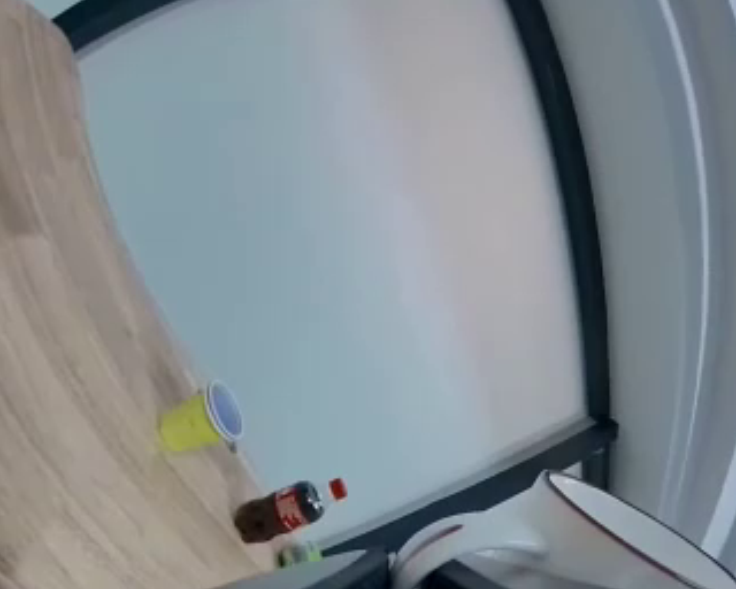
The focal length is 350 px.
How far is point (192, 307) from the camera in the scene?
0.837 metres

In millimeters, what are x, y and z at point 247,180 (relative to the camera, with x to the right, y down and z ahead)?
(-282, -273, 825)

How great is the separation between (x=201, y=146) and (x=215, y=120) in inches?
2.62

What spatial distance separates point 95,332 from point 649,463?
147.7cm

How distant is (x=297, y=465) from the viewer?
94.1cm

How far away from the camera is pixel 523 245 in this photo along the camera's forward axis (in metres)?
0.962

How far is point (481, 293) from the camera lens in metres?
0.962

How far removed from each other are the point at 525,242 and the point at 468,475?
0.790 m

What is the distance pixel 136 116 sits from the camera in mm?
759

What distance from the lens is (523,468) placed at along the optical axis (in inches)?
40.90

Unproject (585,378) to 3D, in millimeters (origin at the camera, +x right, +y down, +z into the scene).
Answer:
(774, 270, 1080)

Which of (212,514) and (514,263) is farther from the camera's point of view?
(514,263)

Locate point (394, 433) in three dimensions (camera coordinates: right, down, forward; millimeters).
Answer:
(76, 413, 981)

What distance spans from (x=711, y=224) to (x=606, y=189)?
0.301 meters

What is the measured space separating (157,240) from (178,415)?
0.584 metres

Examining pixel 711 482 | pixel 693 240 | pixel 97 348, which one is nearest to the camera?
pixel 97 348

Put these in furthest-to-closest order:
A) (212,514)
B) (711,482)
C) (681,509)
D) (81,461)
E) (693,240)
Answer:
(681,509)
(711,482)
(693,240)
(212,514)
(81,461)

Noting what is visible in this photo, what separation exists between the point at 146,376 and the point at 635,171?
3.661 feet

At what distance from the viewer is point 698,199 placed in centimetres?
66.3

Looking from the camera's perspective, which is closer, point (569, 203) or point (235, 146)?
point (235, 146)

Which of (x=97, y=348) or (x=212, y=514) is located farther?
(x=212, y=514)

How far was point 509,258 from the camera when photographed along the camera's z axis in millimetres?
961

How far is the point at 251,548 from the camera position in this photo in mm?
404
